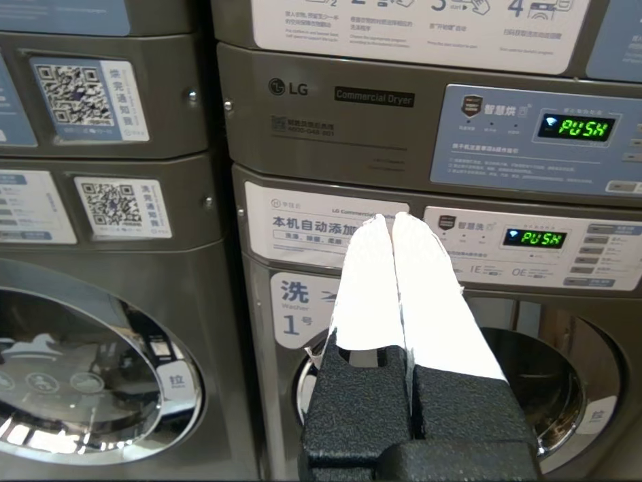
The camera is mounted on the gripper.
(1) Would you need to subtract from the dryer drum's x-coordinate to reach the centre's x?
Solution: No.
(2) If you had to point to where the dryer drum is, would you point left or right of centre?
Solution: Left.
